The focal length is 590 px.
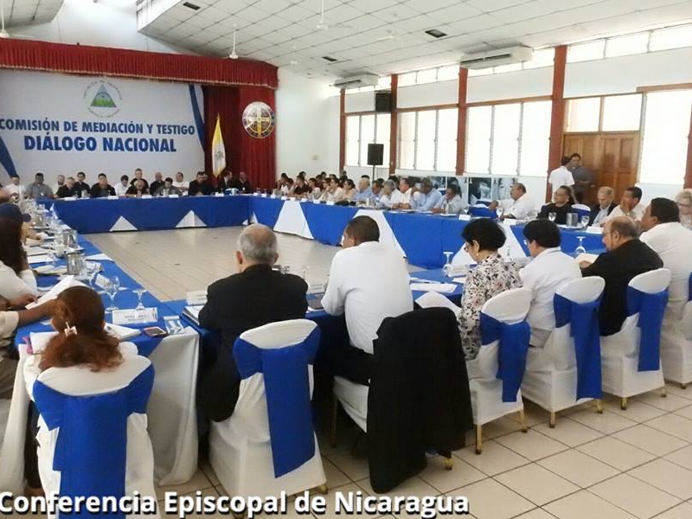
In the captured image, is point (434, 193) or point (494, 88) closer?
point (434, 193)

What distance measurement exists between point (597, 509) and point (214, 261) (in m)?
5.97

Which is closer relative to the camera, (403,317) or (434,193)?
(403,317)

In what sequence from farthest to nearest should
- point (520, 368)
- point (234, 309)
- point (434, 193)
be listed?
1. point (434, 193)
2. point (520, 368)
3. point (234, 309)

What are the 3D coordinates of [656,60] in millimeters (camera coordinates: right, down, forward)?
(4600, -2954, 8780)

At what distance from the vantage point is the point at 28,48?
10541 millimetres

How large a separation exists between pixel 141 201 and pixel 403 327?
8.83 metres

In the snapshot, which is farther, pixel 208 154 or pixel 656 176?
pixel 208 154

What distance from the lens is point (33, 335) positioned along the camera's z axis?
223 cm

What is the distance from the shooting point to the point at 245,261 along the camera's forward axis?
2440 mm

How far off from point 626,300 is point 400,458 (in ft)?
5.39

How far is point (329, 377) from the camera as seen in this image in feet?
10.1

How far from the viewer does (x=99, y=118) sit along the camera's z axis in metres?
12.3

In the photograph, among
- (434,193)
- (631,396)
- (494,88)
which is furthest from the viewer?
(494,88)

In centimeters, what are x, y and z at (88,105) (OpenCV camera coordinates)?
(-541, -323, 1217)

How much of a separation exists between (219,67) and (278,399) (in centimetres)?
1181

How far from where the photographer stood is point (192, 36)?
486 inches

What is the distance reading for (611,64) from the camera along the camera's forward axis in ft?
30.7

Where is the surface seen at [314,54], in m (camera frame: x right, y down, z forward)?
(-0.68, -4.39, 12.47)

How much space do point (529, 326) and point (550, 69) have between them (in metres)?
8.54

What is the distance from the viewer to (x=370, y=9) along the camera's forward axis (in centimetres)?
920

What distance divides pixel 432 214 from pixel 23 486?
564 centimetres

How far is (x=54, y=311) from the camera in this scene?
190 cm
